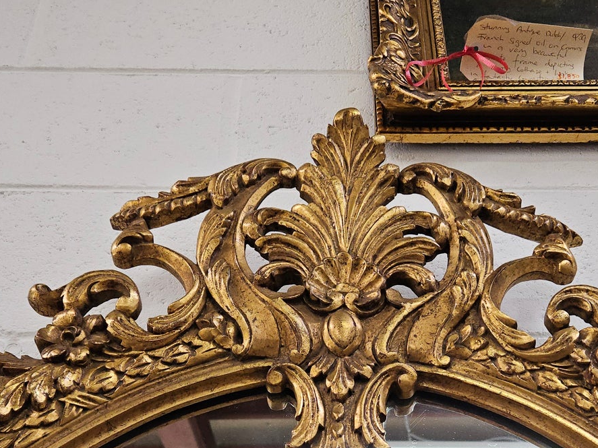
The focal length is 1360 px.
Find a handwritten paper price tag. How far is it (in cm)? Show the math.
Location: (528, 50)
Edge pixels: (466, 43), (584, 54)
Size in the image = √((584 − 466)² + (54 − 43)²) = 119 px
Actual size ≈ 15.6 cm
Depth = focal length × actual size ÷ size in the image = 1360 × 15.6 ÷ 119 = 178.3 cm
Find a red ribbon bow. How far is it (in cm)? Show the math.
Location: (467, 50)
Edge pixels: (404, 72), (503, 59)
Size in the image = √((503 − 404)² + (72 − 59)²) = 100 px
Actual size ≈ 12.9 cm
Depth = focal length × actual size ÷ size in the image = 1360 × 12.9 ÷ 100 = 175.4 cm
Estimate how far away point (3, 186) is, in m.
1.67
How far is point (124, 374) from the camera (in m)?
1.41
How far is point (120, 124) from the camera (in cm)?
172.6
